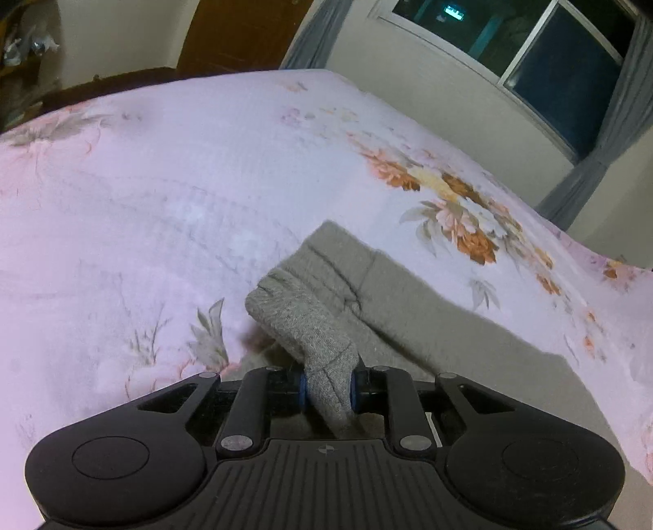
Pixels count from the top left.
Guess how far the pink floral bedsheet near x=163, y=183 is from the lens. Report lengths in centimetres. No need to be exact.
Maybe 20 centimetres.
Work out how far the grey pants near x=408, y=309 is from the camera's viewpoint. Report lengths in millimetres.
About 198 millimetres.
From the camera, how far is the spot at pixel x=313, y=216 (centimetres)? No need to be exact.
It's 26 centimetres away.
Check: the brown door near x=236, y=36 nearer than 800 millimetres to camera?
Nope
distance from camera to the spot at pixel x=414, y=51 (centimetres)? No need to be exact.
It's roughly 133 centimetres from the lens.
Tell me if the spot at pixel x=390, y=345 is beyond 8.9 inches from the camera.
Nope
